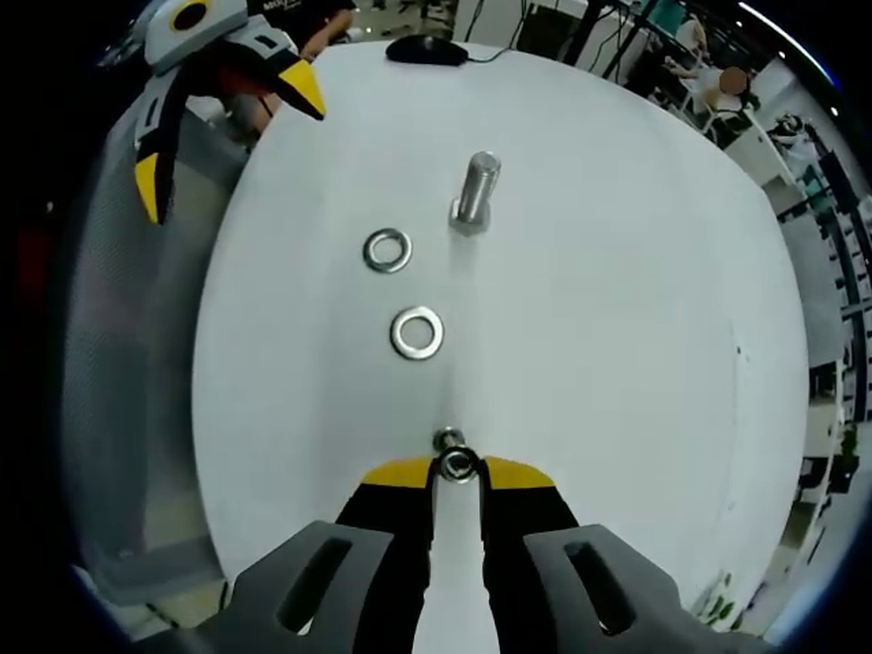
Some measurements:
Prompt: How about the shiny bare-metal washer at (425,314), does it exceed 1.6 centimetres across?
Response: yes

